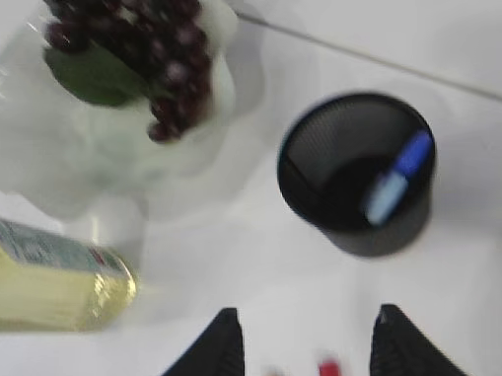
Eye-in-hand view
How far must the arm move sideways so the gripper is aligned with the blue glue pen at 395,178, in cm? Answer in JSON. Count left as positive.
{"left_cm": -5.0}
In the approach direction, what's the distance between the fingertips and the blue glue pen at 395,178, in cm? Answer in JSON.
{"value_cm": 13.5}
